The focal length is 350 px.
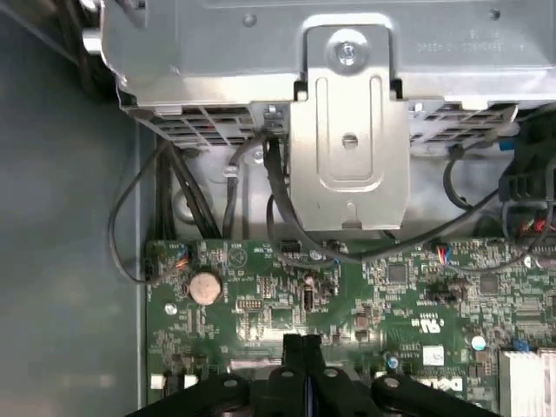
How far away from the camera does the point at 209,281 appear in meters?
0.217

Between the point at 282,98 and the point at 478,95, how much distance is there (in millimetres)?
82

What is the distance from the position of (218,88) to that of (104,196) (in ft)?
0.297

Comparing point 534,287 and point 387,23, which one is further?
point 534,287

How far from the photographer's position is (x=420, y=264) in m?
0.220

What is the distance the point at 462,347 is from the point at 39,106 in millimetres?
262

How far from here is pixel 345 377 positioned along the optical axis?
0.106 metres

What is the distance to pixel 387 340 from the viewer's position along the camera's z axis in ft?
0.720

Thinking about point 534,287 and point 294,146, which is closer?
point 294,146

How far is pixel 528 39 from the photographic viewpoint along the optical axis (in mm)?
138

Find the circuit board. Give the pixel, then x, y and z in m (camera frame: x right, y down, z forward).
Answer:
[261,304], at (-0.010, 0.059, 0.221)

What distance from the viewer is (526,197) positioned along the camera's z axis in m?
0.155

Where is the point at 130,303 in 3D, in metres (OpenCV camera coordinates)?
(-0.090, 0.057, 0.214)

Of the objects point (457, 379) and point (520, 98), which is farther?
point (457, 379)

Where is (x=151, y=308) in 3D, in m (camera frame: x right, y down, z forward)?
(-0.081, 0.062, 0.222)

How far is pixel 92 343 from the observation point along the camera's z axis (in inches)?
6.73

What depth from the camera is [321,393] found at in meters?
0.099

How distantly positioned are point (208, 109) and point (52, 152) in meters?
0.067
